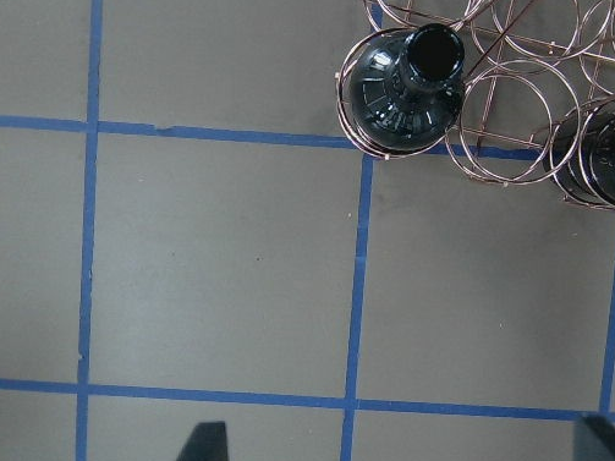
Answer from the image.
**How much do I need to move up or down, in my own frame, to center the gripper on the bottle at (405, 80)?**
up: 11.5 cm

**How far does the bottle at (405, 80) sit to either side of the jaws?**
right: 1.1 cm

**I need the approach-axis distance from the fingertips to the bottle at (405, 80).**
roughly 11.6 cm

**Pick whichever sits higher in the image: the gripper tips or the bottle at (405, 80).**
the bottle at (405, 80)

